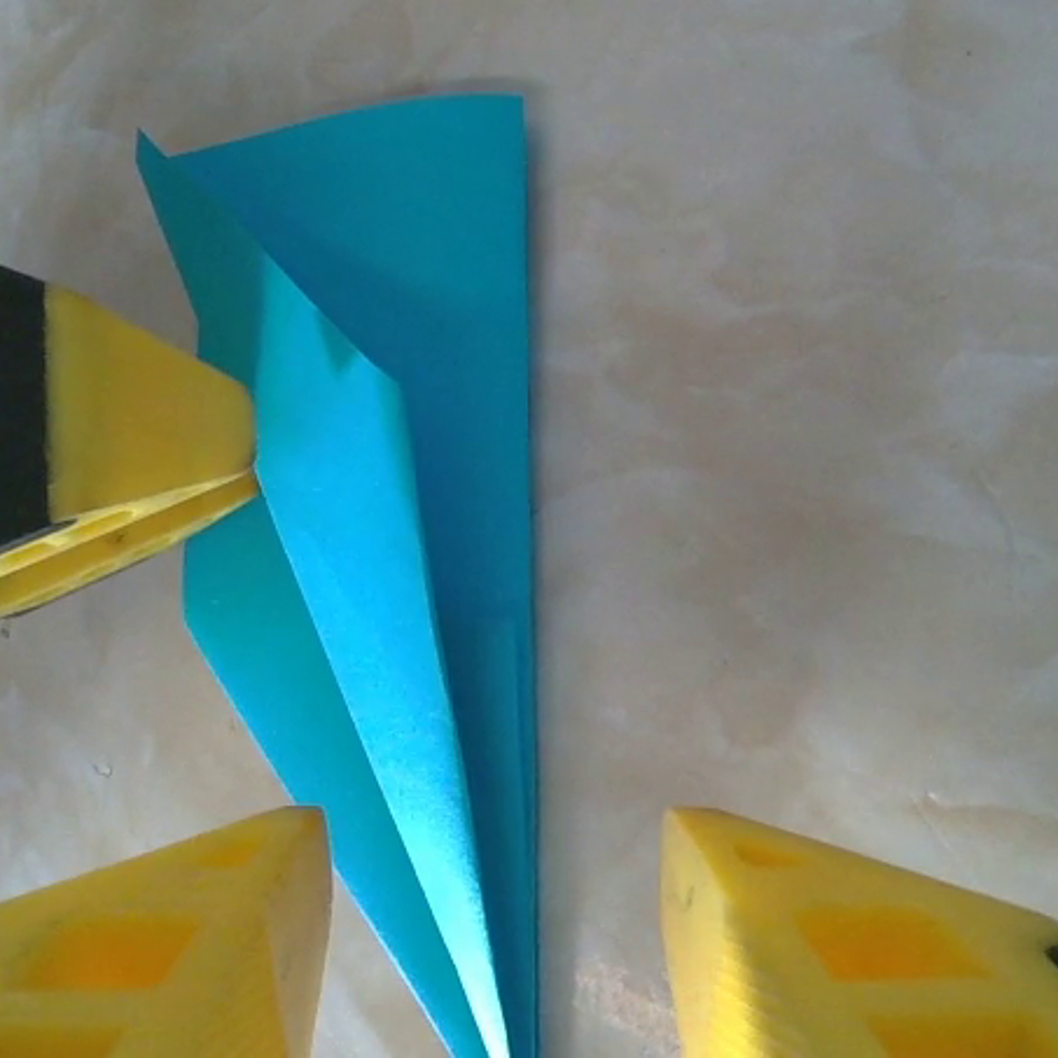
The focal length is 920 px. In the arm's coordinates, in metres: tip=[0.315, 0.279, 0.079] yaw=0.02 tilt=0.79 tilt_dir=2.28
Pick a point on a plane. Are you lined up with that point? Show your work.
Plane: at (377, 524)
Where the gripper would land, going straight down: (719, 769)
Gap right in the picture ≈ -0.048 m
Gap up in the picture ≈ 0.041 m
Picture right, in the arm's axes = (cos(yaw), sin(yaw)) = (cos(0.02), sin(0.02)) = (1.000, 0.020)
Picture up, in the arm's axes = (-sin(yaw), cos(yaw)) = (-0.020, 1.000)
Move = gap right × picture right + gap up × picture up = -0.048 × (1.000, 0.020) + 0.041 × (-0.020, 1.000) = (-0.049, 0.040) m
New position = tip + move = (0.315, 0.279) + (-0.049, 0.040) = (0.266, 0.319) m
Distance to move = √((-0.049)² + 0.040²) = 0.063 m
Lined up (within 0.02 m)? 0.063 ≥ 0.02, so no
